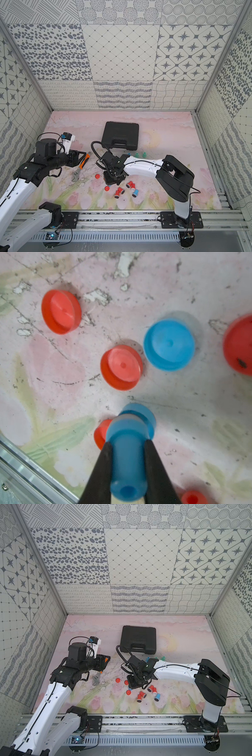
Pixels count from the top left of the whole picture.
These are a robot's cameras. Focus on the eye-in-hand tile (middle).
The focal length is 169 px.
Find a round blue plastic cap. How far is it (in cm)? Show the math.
Location: (169, 344)
Edges: (156, 322), (181, 368)
Size in the image = sqrt((181 - 156)**2 + (368 - 322)**2) = 52 px
Real size ~ 2.7 cm
Distance = focal length * real size / size in the image = 169 * 2.7 / 52 = 8.8 cm
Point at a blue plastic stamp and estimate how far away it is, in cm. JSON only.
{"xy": [130, 428], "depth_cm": 9.2}
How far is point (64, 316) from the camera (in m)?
0.11
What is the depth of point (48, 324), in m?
0.11
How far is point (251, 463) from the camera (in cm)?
9.8
